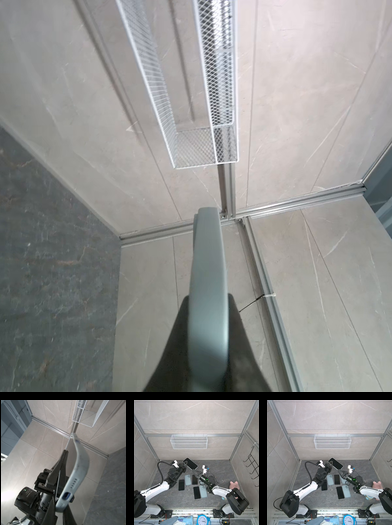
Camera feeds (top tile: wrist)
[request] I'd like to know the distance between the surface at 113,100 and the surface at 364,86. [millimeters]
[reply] about 554 millimeters
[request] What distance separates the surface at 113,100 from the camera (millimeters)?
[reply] about 433 millimeters
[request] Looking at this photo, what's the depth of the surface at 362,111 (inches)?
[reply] about 20.8 inches
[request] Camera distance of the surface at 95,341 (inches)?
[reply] about 22.6 inches
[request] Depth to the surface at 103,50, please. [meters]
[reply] about 0.363 meters
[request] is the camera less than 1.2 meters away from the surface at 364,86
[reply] yes
